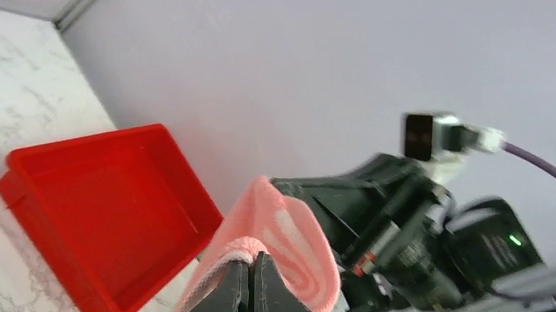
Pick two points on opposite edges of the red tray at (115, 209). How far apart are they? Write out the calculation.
True span: about 28.8 cm
Edges: (68, 140), (165, 283)
Apparent span = sqrt((165 - 68)^2 + (283 - 140)^2) = 173 px
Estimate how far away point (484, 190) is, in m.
0.779
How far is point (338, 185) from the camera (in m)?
0.303
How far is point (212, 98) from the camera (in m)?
0.878
